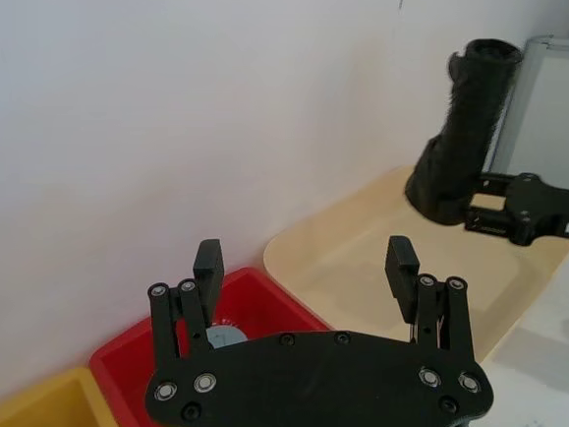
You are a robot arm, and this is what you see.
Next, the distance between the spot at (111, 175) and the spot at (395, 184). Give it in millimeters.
420 millimeters

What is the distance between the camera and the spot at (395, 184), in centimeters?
59.3 centimeters

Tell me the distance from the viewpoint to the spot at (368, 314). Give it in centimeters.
45.5 centimeters

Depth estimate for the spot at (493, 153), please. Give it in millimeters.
838 millimeters

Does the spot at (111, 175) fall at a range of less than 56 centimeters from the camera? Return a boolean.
True

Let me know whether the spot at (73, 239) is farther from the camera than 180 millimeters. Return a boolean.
True

